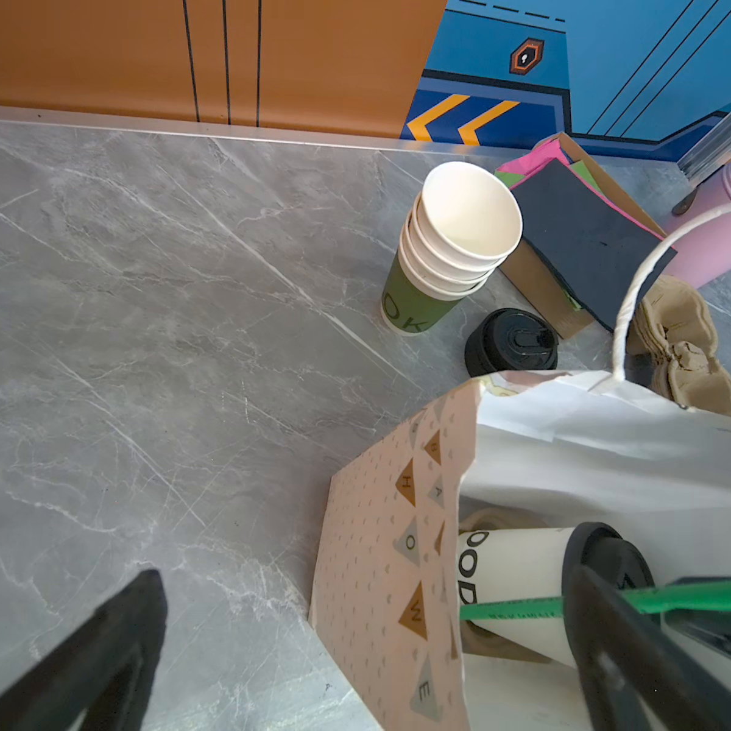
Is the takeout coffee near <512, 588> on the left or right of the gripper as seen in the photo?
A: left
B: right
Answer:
B
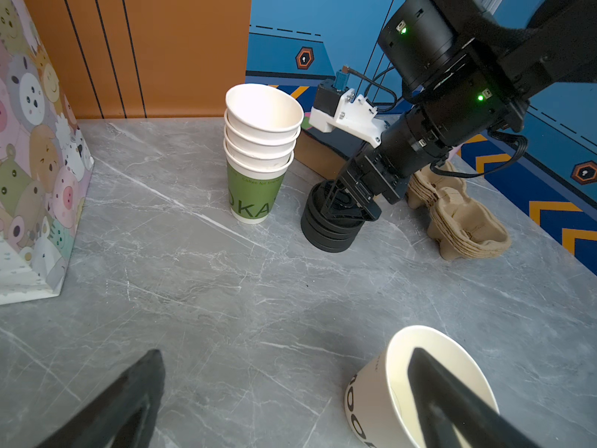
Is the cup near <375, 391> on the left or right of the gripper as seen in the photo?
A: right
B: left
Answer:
A
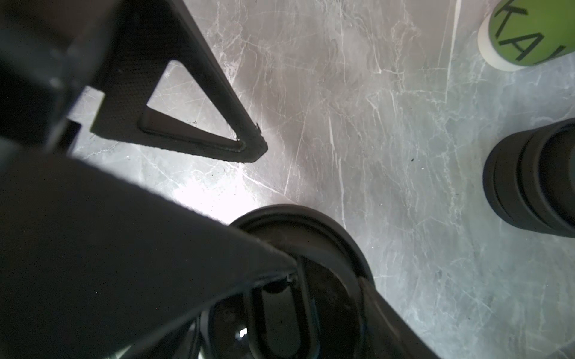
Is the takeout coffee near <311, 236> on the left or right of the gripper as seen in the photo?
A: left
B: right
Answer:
B
